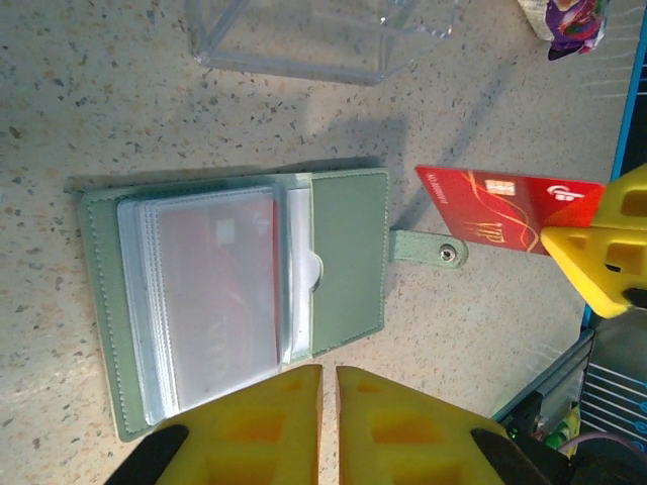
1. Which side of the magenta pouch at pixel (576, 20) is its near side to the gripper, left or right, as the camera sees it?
left
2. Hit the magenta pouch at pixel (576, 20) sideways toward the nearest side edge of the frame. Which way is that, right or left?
right
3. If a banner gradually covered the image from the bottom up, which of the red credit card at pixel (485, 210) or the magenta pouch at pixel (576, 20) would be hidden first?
the red credit card
